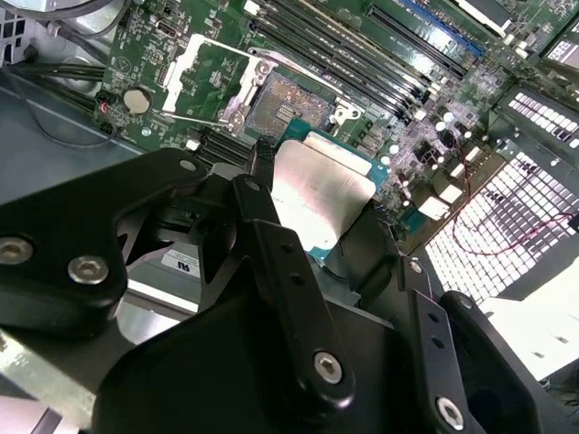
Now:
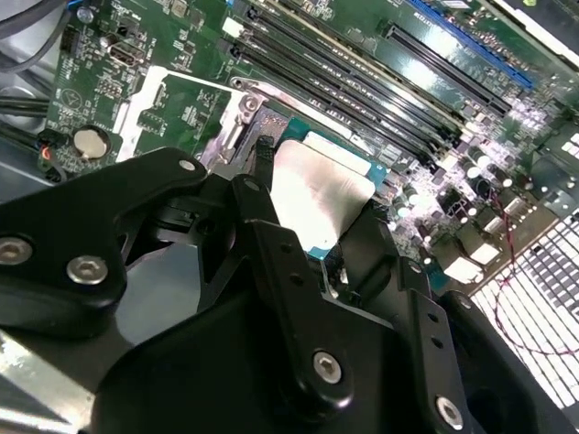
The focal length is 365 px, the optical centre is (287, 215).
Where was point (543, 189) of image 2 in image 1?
[498, 140]
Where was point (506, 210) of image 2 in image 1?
[467, 158]
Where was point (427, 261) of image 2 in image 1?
[406, 203]
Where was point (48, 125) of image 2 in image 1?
[103, 87]
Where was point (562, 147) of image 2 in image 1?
[509, 104]
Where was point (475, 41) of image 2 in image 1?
[435, 18]
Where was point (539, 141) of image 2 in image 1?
[492, 101]
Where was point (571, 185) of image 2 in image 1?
[516, 135]
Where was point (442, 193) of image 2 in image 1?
[417, 146]
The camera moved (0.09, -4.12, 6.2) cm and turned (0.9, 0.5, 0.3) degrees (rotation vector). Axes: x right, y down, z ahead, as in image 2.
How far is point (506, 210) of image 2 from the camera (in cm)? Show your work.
In image 1: (467, 158)
Lens distortion: small
Corrected for the turn = (467, 158) rotated by (-0.9, -0.5, -0.3) degrees = (462, 163)
Parallax in y = 163 - 210 = -47 px
Pixels from centre = 163 - 215 = -52 px
Depth = (focal length * move down - pixels from centre * move ahead) / parallax = (365 * (-4.12) - (-52) * 6.2) / (-47) = (-1503.8 - (-322.4)) / (-47) = -1181.4 / (-47) = 25.1 cm
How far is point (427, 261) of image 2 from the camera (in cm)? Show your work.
In image 1: (406, 203)
Lens distortion: small
Corrected for the turn = (406, 203) rotated by (-0.9, -0.5, -0.3) degrees = (402, 208)
Parallax in y = 208 - 261 = -53 px
Pixels from centre = 208 - 215 = -7 px
Depth = (focal length * move down - pixels from centre * move ahead) / parallax = (365 * (-4.12) - (-7) * 6.2) / (-53) = (-1503.8 - (-43.4)) / (-53) = -1460.4 / (-53) = 27.6 cm
